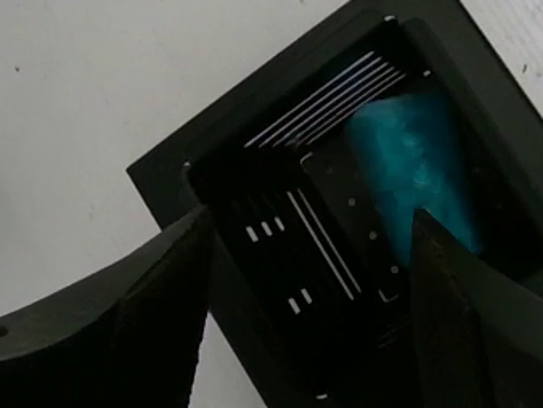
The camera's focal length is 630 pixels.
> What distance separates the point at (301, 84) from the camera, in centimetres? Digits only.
17.2
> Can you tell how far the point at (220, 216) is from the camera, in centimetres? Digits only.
18.9
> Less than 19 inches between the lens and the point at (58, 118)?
Yes
